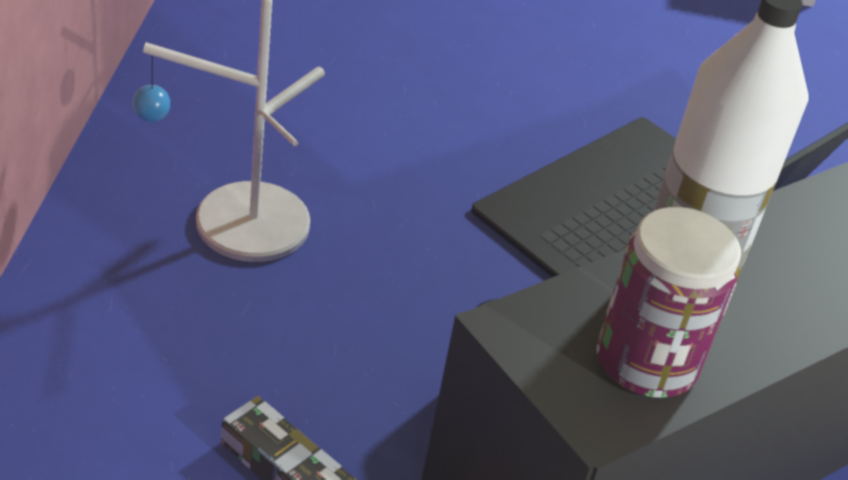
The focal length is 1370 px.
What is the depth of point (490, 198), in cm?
164.9
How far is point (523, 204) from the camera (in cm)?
164.9
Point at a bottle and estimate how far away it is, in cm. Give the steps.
Pixel: (739, 125)
Opposite edges: (686, 107), (788, 147)
Span in the image = sqrt((788 - 686)**2 + (147 - 107)**2) = 110 px
True span ~ 8.5 cm
Depth = focal length * true span / span in the image = 1370 * 8.5 / 110 = 105.9 cm
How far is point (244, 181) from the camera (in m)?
1.611
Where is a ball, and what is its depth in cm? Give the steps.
Pixel: (151, 103)
Opposite edges: (133, 103), (169, 103)
Span in the image = 169 - 133 = 36 px
True span ~ 3.8 cm
Depth = focal length * true span / span in the image = 1370 * 3.8 / 36 = 144.6 cm
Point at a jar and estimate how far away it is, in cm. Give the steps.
Pixel: (668, 301)
Opposite edges: (639, 392), (699, 211)
Span in the image = sqrt((699 - 639)**2 + (392 - 211)**2) = 191 px
True span ~ 15.7 cm
Depth = focal length * true span / span in the image = 1370 * 15.7 / 191 = 112.6 cm
